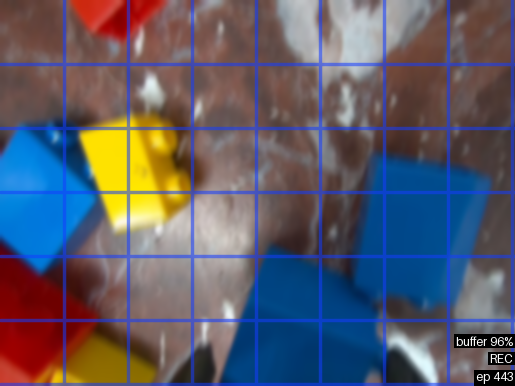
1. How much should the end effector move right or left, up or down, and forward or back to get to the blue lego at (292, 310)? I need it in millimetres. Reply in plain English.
1 millimeter right, 20 millimeters up and 0 millimeters forward in the hand's frame.
